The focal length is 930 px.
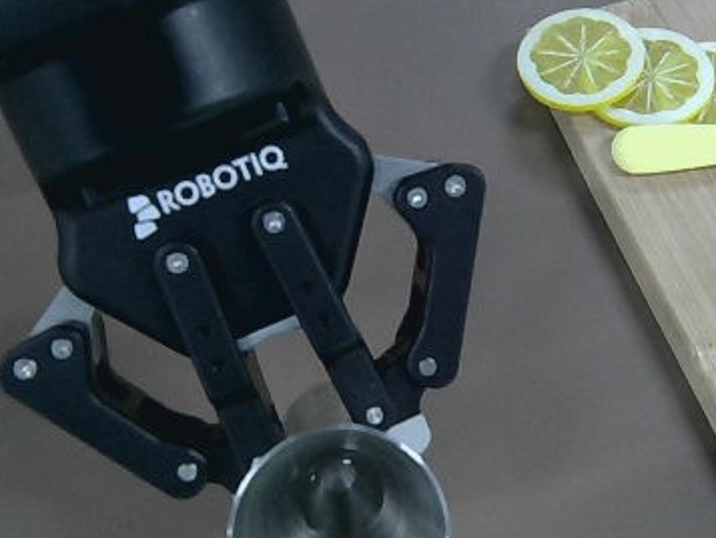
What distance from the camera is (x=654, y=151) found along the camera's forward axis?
396 mm

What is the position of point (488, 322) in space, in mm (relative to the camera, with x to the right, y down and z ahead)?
(56, 23, 393)

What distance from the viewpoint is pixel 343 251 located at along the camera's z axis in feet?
0.729

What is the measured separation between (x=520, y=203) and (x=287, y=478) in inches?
9.40

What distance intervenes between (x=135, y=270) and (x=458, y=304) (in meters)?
0.077

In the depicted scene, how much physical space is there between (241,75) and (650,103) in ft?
0.846

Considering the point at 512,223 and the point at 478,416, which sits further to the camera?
the point at 512,223

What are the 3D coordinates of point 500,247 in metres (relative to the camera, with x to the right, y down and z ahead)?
(0.063, -0.009, 0.410)

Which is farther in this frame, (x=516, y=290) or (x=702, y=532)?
(x=516, y=290)

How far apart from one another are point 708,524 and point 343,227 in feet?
0.698

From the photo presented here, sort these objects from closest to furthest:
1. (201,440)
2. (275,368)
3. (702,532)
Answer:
(201,440) → (702,532) → (275,368)

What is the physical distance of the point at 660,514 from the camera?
346mm

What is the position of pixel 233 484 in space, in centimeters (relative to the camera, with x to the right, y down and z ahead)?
(-3.2, 5.6, 24.1)

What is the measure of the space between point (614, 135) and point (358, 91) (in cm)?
12.8

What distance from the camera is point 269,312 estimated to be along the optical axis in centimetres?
22.2

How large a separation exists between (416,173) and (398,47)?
0.266 metres

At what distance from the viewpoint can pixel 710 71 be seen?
0.412 meters

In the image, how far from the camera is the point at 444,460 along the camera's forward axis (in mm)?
365

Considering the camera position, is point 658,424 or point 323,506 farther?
point 658,424

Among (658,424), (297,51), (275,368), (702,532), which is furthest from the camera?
(275,368)

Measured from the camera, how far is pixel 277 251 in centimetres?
21.5

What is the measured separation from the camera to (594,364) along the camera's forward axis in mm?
379

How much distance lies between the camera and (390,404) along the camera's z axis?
0.744 feet
